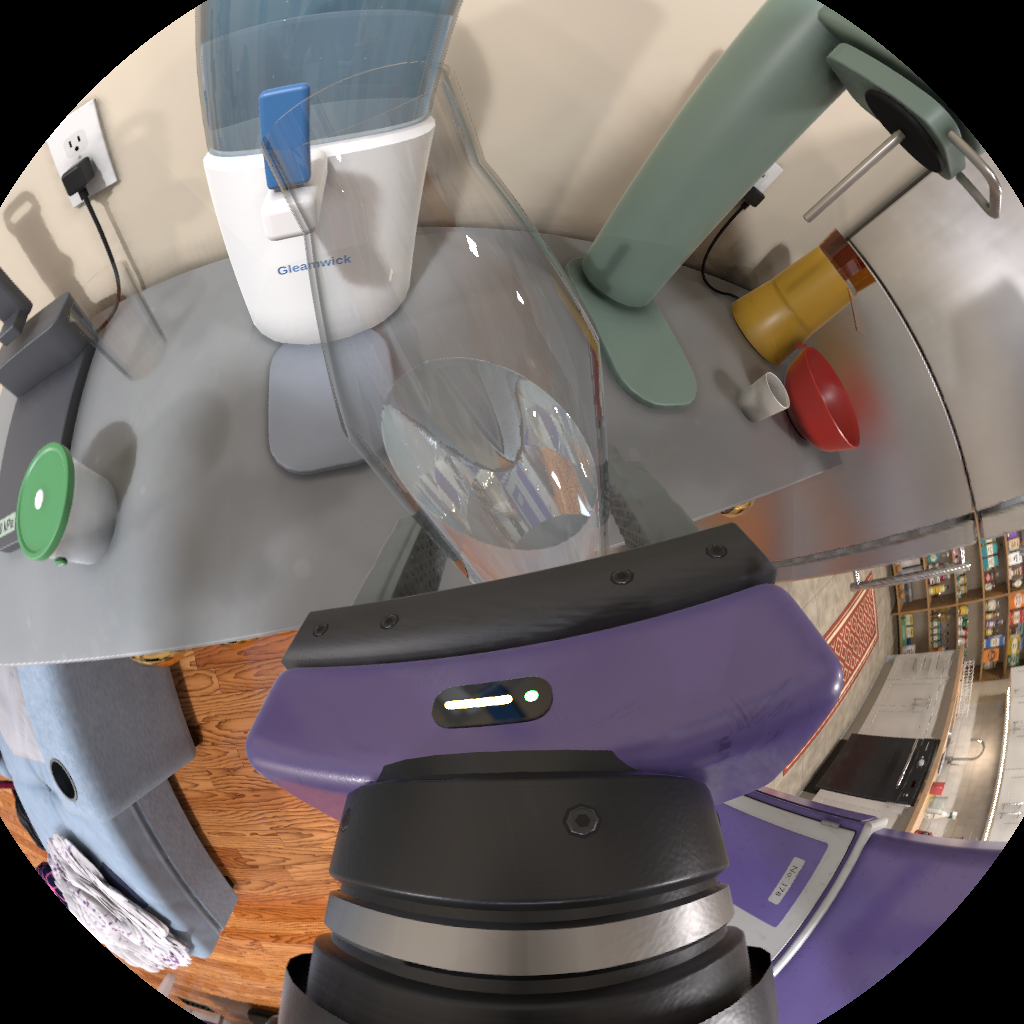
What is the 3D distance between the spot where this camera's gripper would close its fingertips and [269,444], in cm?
20.9

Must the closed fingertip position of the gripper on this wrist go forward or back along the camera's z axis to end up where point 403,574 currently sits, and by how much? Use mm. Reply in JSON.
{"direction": "back", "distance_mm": 71}

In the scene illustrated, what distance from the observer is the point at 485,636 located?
2.49 inches

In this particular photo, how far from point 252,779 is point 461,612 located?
4.241 ft

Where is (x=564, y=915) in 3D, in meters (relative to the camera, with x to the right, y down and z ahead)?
(0.005, 0.038, 0.018)

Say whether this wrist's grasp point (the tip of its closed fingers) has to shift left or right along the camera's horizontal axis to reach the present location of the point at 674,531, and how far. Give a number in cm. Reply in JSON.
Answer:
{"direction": "right", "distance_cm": 4.0}

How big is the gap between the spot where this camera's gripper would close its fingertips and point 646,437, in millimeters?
219

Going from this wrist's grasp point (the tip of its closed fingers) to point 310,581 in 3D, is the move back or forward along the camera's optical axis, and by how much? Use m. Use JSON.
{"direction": "forward", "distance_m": 0.042}

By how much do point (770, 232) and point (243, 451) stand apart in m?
0.877

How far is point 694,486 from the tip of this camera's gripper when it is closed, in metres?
0.255

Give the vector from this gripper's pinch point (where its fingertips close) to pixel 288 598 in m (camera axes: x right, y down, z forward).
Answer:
(-0.166, 0.079, 0.034)

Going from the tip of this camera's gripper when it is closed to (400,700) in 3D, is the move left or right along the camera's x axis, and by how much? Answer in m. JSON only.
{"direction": "left", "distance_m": 0.023}

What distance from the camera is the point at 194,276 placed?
9.44 inches

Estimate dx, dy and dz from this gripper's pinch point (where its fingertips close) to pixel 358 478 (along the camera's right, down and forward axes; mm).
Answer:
(-121, -9, 70)

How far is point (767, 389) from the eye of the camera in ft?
1.203

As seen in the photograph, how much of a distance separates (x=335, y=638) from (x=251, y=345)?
32.7 cm

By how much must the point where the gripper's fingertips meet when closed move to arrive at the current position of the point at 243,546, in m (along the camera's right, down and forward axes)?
(-0.206, 0.042, 0.031)

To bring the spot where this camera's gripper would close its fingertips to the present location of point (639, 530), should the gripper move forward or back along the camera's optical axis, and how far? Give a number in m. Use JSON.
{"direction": "back", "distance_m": 0.084}

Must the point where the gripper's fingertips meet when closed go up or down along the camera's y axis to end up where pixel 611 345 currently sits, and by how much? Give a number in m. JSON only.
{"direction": "up", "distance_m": 0.164}

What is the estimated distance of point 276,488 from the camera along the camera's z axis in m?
0.234
